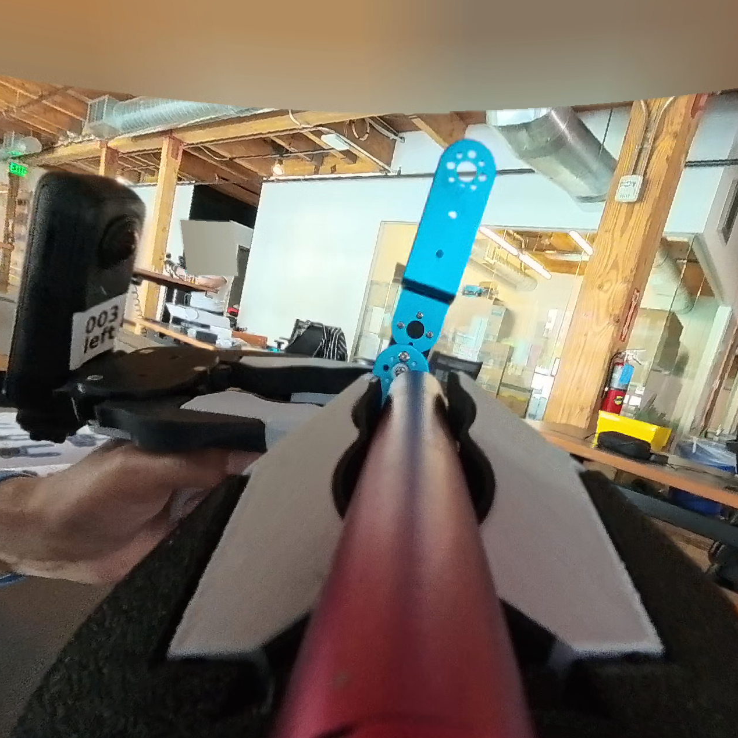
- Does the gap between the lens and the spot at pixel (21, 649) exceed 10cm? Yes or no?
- yes
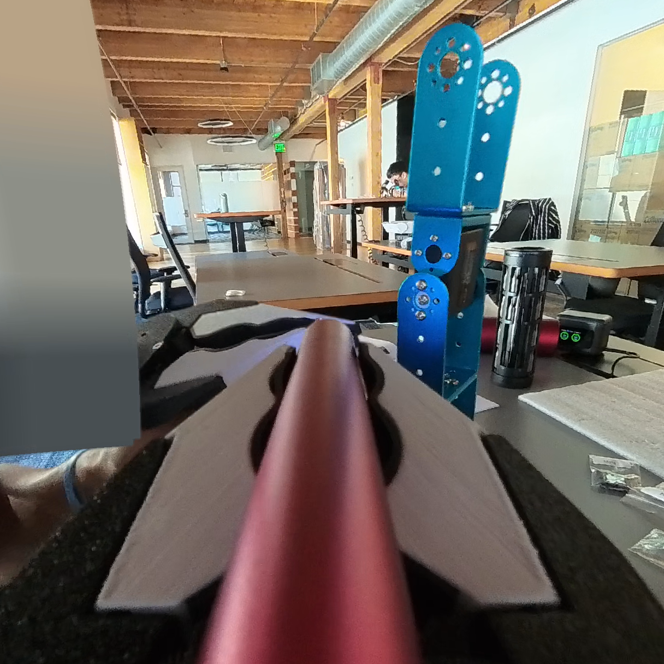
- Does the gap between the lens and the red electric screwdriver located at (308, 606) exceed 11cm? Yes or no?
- no
